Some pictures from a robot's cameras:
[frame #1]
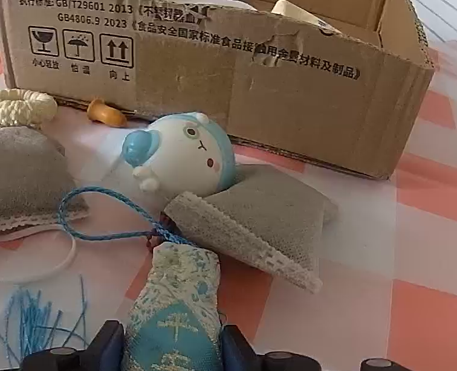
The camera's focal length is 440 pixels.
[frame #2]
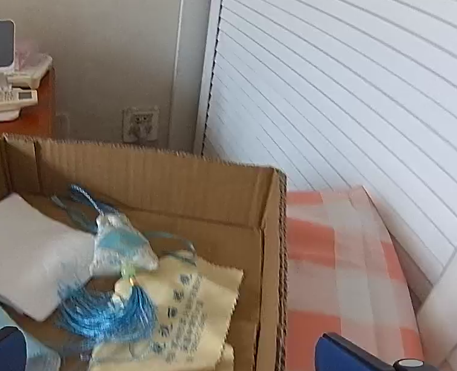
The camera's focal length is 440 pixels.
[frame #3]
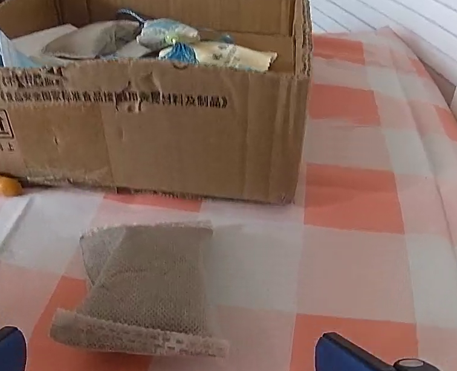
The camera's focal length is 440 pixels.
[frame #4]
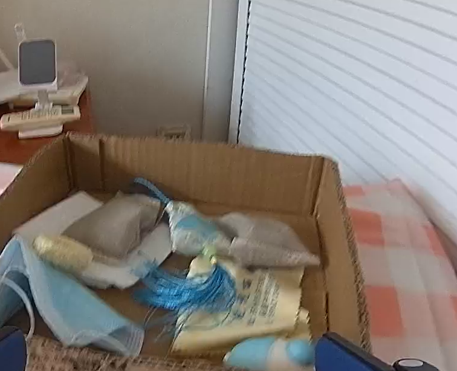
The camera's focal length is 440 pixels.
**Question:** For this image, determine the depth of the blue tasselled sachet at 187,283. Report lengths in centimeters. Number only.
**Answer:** 30.2

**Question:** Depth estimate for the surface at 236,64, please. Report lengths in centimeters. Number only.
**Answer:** 99.4

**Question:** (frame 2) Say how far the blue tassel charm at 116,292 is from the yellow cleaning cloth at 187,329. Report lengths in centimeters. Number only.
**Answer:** 5.6

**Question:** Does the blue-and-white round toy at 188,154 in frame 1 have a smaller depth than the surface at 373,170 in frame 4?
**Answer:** Yes

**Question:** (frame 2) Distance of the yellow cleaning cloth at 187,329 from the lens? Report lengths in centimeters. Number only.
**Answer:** 27.9

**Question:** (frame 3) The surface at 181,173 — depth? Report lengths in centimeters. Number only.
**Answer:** 23.3

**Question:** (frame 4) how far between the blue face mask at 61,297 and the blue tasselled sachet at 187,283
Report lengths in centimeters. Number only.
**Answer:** 8.6

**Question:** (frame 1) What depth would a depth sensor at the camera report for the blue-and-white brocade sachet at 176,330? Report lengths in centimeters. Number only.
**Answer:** 11.9

